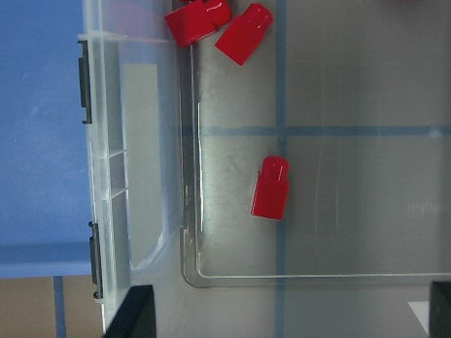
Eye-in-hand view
Measured along the approach axis, the fingertips are short of the blue tray at (15,189) by 30.0 centimeters.
I need to move sideways to line up with the blue tray at (15,189), and the move is 26.2 centimeters to the left.
